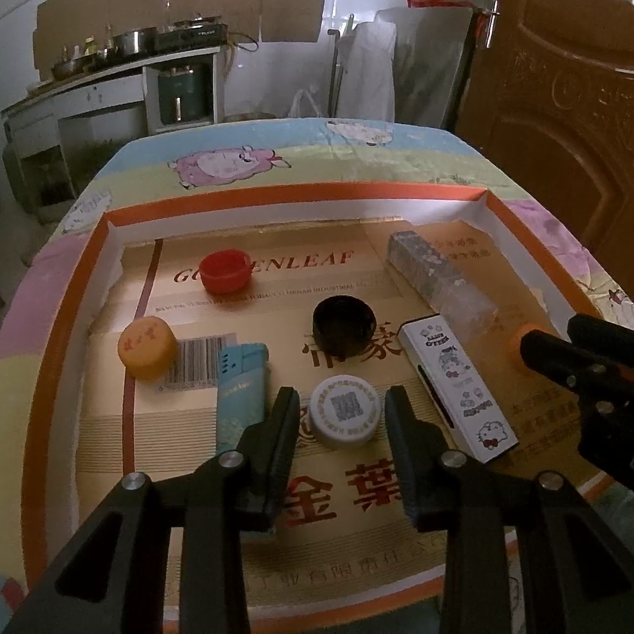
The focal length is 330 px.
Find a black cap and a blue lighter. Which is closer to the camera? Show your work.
Black cap: pixel (344, 323), depth ≈ 15.3 cm
Blue lighter: pixel (241, 392), depth ≈ 12.3 cm
Compare the depths: 12.3 < 15.3
Closer to the camera: blue lighter
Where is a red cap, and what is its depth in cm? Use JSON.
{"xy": [226, 271], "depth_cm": 17.6}
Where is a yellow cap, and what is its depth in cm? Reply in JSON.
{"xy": [147, 348], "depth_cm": 12.9}
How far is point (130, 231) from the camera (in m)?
0.189
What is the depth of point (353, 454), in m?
0.126
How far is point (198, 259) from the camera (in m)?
0.193
